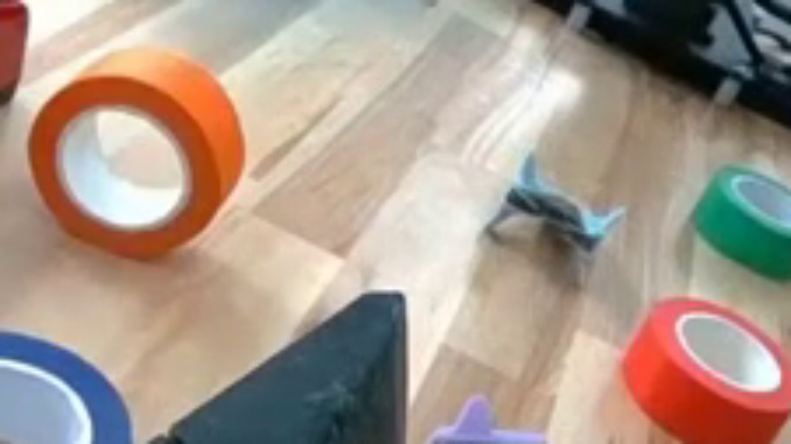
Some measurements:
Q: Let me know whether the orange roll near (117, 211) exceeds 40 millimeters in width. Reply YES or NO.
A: YES
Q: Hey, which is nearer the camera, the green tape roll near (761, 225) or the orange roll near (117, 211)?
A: the orange roll
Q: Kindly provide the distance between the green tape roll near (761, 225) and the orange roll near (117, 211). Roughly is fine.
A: around 31 centimeters
